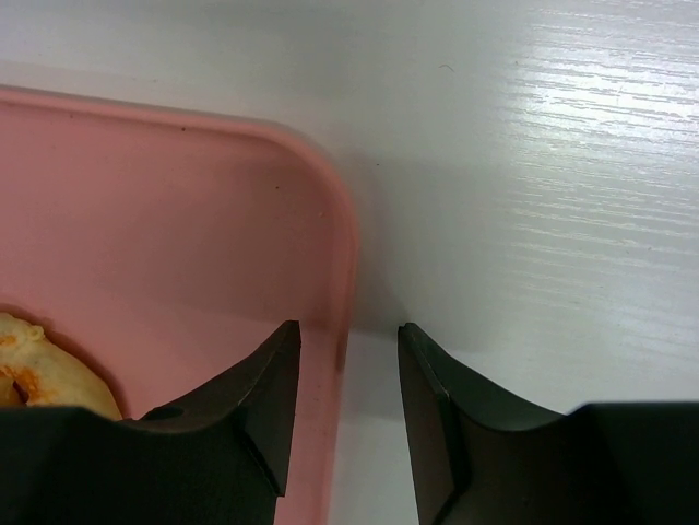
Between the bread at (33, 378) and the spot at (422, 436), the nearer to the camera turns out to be the spot at (422, 436).
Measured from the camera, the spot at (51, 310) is 0.18 m away.
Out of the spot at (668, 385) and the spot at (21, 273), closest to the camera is the spot at (668, 385).
